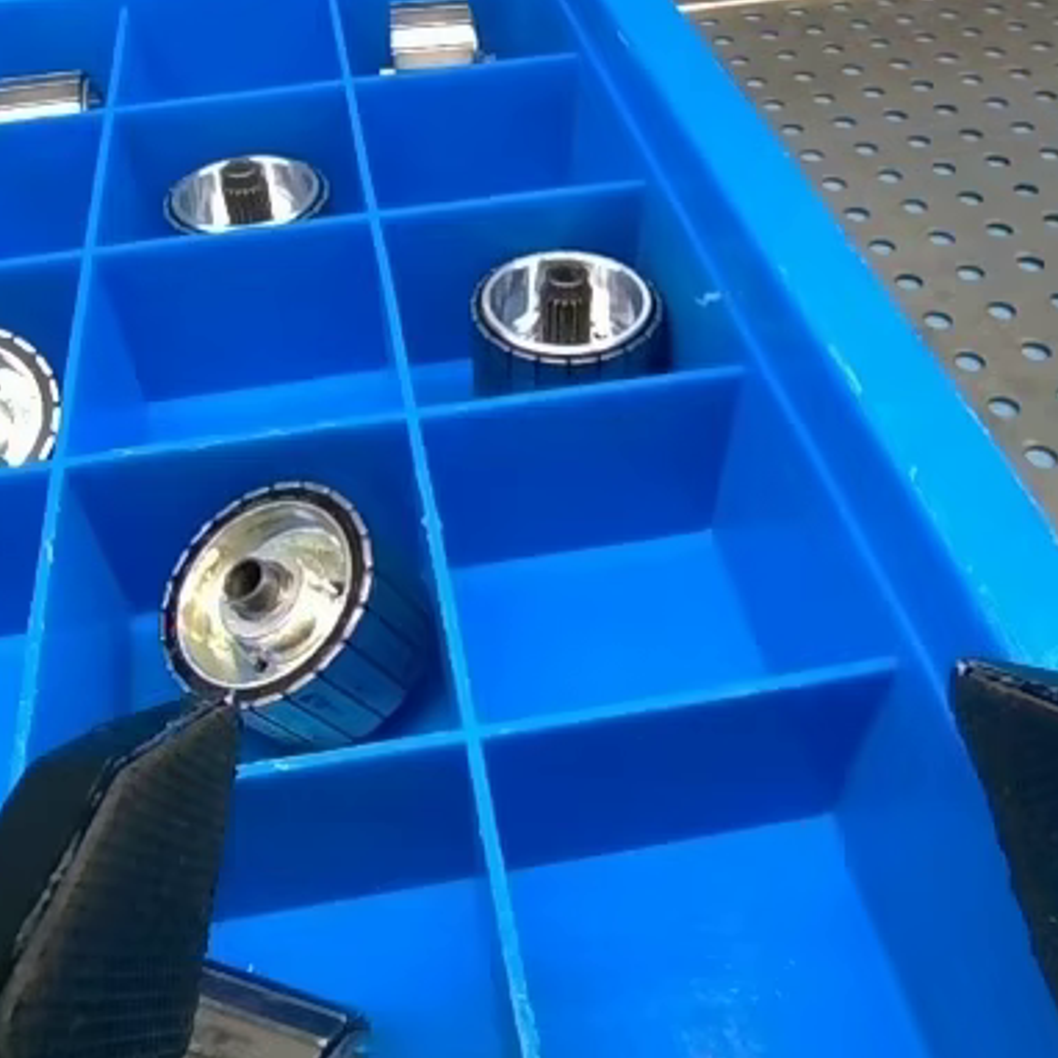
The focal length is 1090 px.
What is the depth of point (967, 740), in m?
0.105
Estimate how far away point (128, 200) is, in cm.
21.5
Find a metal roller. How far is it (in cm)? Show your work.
Pixel: (283, 619)
Opposite edges: (203, 530), (389, 716)
Size in pixels = √((389 - 203)² + (716 - 530)²) = 263 px
Actual size ≈ 3.8 cm
Depth = focal length × actual size / size in pixels = 1090 × 3.8 / 263 = 15.7 cm
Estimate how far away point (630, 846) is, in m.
0.145
